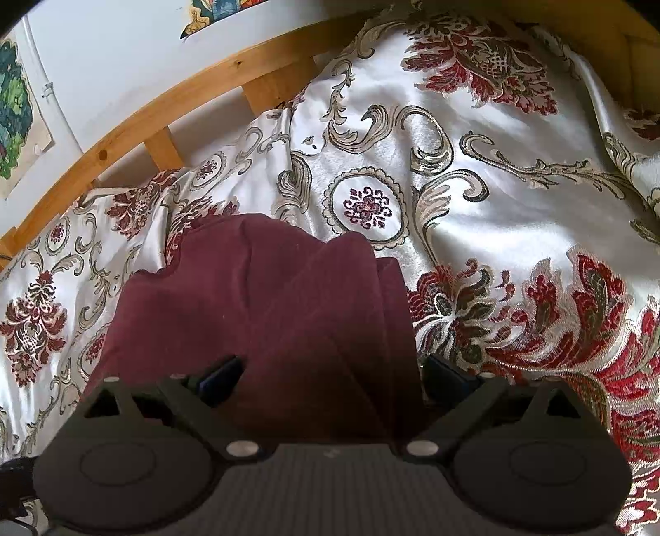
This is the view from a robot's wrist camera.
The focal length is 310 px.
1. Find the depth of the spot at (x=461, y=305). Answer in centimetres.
Roughly 15.1 cm.
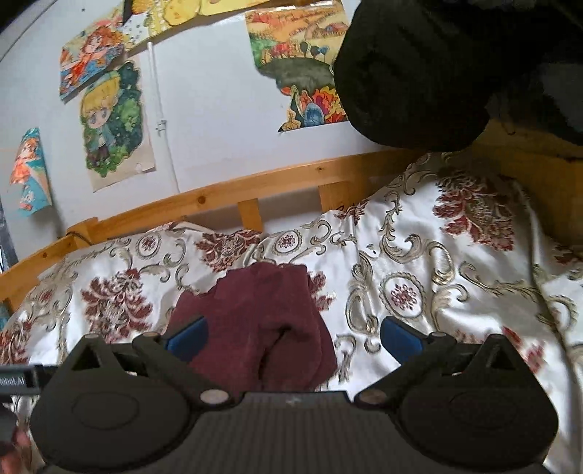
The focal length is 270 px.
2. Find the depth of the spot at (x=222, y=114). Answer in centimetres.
Roughly 59.5 cm.
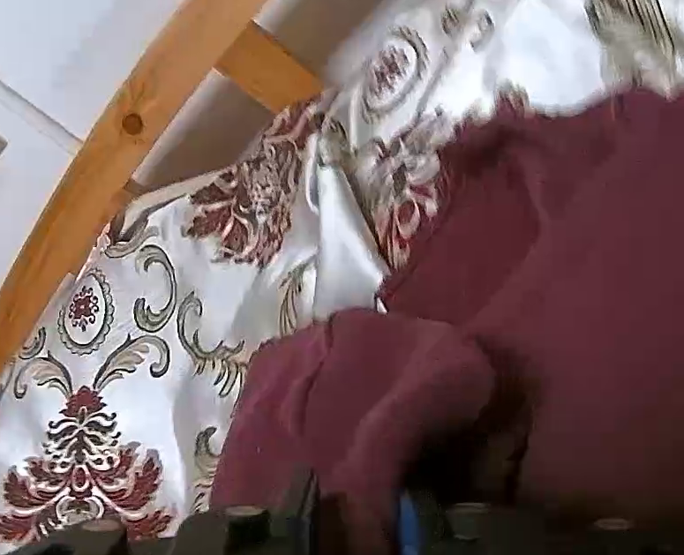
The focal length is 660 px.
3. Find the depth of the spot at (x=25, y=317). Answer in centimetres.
Roughly 63.9 cm.
